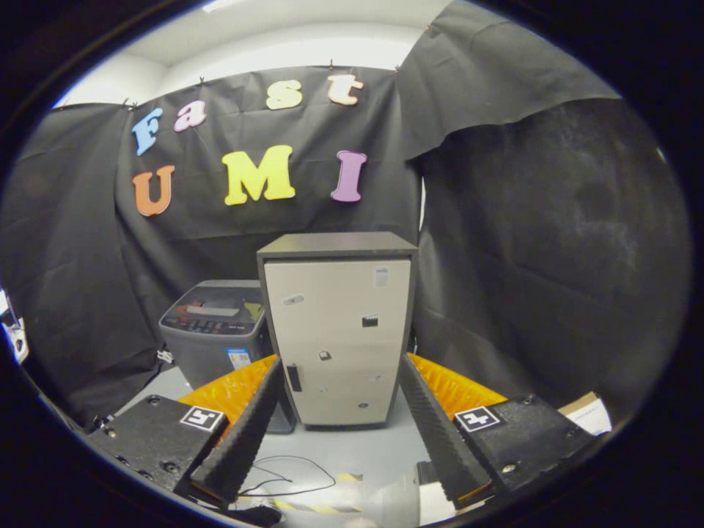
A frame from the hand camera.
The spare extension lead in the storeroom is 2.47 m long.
So how far away from us is the grey washing machine at x=215, y=330 in this picture in cm? No need to be exact. -> about 61 centimetres
Checking: how far is the surface at x=468, y=172 from my camera right now in cm? No need to be exact. -> about 69 centimetres
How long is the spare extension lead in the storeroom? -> 2.47 m
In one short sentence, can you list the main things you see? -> I can see a cabinet, a washing machine, black curtains, colourful letters, a cable on the floor and two gripper fingers.
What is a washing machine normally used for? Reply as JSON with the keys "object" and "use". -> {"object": "washing machine", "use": "washing clothes"}
Which is nearest the camera out of the floor at x=354, y=447 and the tall cabinet at x=340, y=330? -> the tall cabinet
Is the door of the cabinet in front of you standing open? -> No, it's closed.
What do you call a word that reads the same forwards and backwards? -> A palindrome
